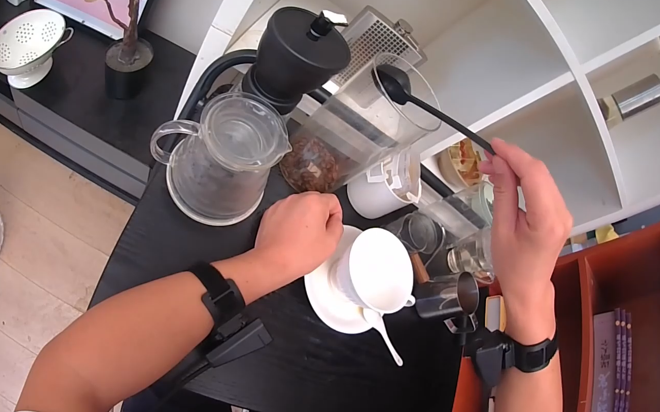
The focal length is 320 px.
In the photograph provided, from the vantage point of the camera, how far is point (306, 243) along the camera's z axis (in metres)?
0.33

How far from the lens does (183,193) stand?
0.998ft

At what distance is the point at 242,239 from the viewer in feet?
1.18

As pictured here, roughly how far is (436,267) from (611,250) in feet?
1.52

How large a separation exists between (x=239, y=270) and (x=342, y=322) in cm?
16.4

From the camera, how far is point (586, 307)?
442mm

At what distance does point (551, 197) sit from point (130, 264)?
392 millimetres

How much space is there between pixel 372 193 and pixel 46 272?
97.1 cm

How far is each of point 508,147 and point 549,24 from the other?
8.05 inches

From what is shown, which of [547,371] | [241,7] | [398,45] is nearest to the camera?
[547,371]

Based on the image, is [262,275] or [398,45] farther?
[398,45]

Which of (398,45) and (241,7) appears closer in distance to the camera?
(241,7)

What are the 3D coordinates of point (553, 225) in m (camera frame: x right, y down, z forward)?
(0.169, 0.011, 0.196)

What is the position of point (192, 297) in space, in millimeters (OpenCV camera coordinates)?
(-119, 78, 246)

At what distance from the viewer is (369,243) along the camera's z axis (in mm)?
358

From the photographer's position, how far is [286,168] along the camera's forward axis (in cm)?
42.4

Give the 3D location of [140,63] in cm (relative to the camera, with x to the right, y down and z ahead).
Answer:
(-44.3, -34.8, 59.6)

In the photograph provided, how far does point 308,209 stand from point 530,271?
23.2 centimetres

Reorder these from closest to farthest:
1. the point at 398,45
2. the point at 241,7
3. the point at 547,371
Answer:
the point at 547,371 < the point at 241,7 < the point at 398,45

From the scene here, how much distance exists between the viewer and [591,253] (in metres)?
0.51

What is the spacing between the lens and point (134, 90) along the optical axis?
66.8 cm

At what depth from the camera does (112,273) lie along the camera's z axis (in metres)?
0.26

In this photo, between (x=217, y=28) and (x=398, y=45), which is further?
(x=398, y=45)
